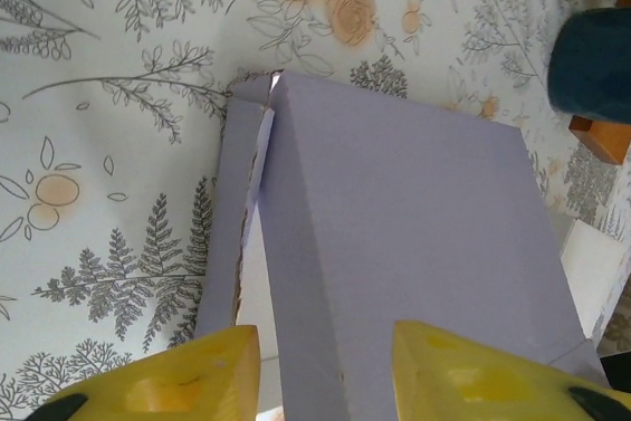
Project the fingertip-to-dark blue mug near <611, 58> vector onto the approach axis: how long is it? 24.3 cm
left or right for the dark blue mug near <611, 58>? right
